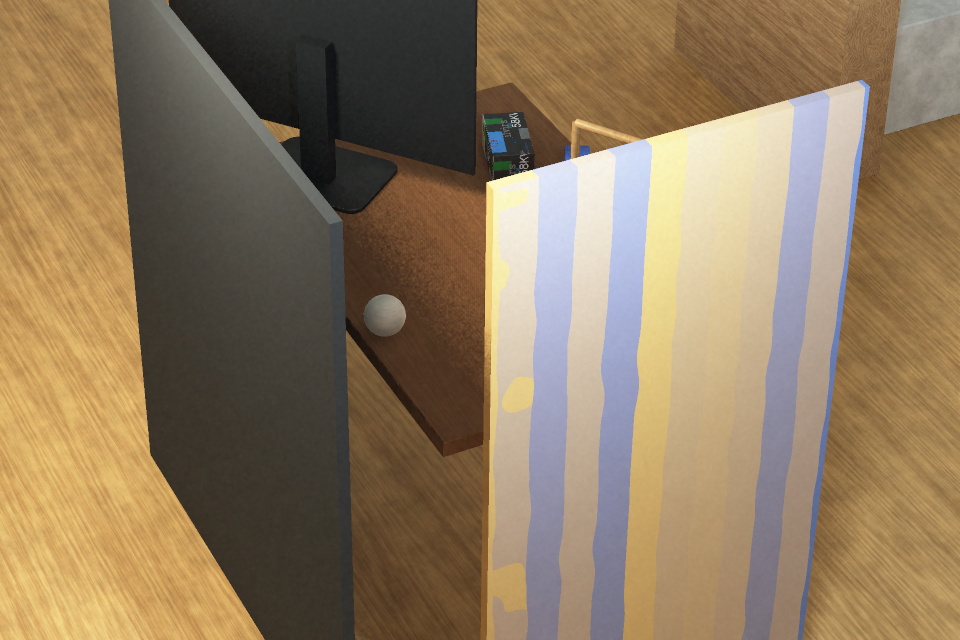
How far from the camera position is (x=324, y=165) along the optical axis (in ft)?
13.83

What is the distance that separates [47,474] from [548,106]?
162.5 centimetres

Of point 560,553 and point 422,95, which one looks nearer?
point 560,553

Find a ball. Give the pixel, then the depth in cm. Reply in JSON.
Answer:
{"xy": [384, 315], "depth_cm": 386.2}

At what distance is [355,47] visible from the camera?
4.08m

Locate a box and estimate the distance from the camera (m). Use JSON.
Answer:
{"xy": [507, 144], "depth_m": 4.244}

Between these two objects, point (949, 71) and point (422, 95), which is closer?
point (422, 95)

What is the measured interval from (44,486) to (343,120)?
0.95 meters

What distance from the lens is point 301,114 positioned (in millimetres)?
4173

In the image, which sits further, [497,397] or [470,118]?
[470,118]

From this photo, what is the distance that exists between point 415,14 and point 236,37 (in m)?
0.36

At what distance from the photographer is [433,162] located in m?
4.14

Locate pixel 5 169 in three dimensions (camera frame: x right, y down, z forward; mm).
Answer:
(-1043, -331, 5411)

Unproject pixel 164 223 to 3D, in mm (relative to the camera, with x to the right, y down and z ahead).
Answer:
(-527, -161, 4109)

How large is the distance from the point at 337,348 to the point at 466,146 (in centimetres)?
71.6

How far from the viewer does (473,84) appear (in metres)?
4.01

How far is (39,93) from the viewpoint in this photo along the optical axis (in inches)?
223.06

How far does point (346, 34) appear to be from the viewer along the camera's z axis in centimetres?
407.0

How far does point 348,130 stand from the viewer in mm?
4183
